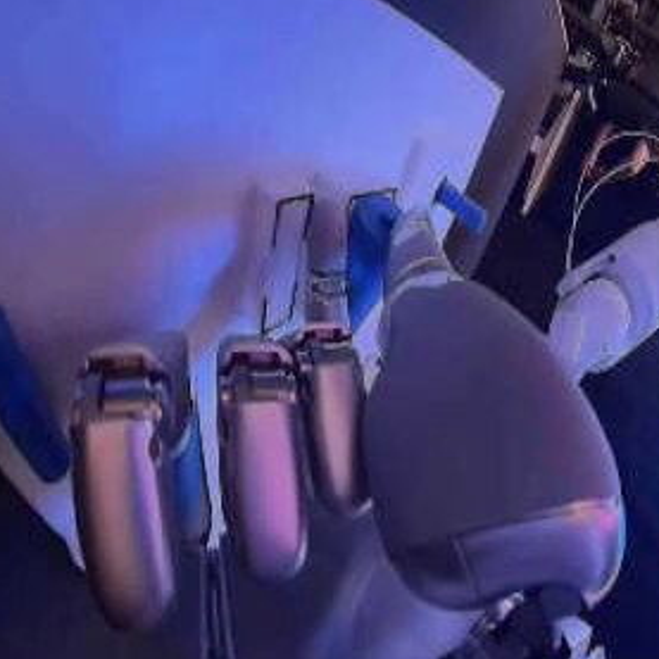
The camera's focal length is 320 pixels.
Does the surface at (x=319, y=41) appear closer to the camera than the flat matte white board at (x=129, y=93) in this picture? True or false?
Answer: False
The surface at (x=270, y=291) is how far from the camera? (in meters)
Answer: 0.145 m from the camera.
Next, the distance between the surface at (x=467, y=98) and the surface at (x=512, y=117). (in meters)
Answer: 0.185 m
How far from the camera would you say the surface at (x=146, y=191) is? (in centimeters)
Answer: Estimated at 8.1 cm.
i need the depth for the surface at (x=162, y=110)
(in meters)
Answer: It's about 0.072 m away.
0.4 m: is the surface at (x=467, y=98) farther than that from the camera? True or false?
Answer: False
